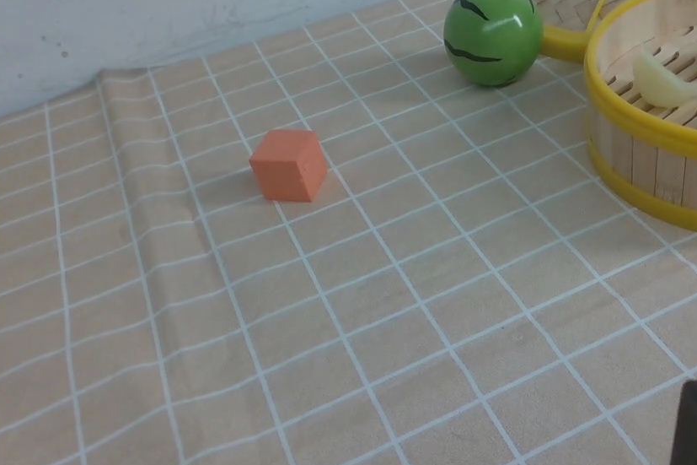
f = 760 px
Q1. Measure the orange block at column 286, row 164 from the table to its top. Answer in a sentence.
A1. It stands 3.7 cm high.

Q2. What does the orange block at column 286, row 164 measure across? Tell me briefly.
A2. Roughly 5.4 cm.

